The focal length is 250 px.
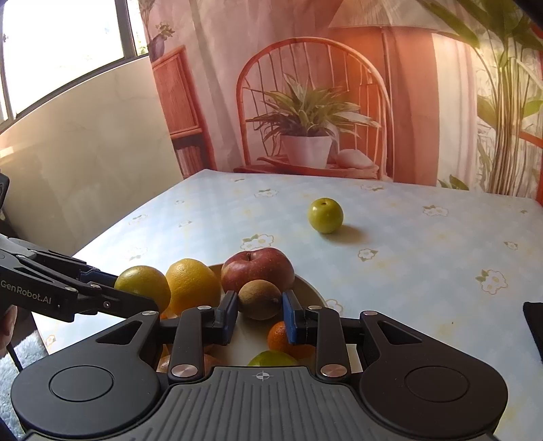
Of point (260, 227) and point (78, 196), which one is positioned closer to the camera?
point (260, 227)

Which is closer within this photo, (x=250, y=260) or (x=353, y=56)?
(x=250, y=260)

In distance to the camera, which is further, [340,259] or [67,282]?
[340,259]

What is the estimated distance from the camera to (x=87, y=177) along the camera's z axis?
2.991 feet

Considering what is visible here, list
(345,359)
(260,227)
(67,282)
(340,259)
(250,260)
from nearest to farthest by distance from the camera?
(345,359) < (67,282) < (250,260) < (340,259) < (260,227)

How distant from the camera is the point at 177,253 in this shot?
36.3cm

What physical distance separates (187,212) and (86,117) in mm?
823

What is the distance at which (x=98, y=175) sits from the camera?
93.6cm

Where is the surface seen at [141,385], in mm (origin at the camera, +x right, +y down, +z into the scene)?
(-28, 34, 47)

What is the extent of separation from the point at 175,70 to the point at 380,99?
61.0 cm

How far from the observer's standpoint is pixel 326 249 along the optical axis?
0.31 meters

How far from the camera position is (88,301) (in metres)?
0.12

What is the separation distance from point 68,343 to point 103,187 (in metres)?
0.93

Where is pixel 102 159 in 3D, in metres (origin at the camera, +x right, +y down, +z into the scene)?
(-0.688, -0.338, 0.916)

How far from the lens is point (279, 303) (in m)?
0.14

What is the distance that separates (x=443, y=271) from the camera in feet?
0.74

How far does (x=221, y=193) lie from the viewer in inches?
20.71

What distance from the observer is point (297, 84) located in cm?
51.8

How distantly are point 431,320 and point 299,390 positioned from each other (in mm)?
205

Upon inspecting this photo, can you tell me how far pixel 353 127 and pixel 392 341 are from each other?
54.7cm

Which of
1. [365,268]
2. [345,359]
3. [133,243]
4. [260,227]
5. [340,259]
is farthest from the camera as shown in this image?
[133,243]

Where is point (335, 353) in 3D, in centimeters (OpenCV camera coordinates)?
(2.1, 3.3, 6.5)

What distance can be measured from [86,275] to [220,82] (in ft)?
2.10
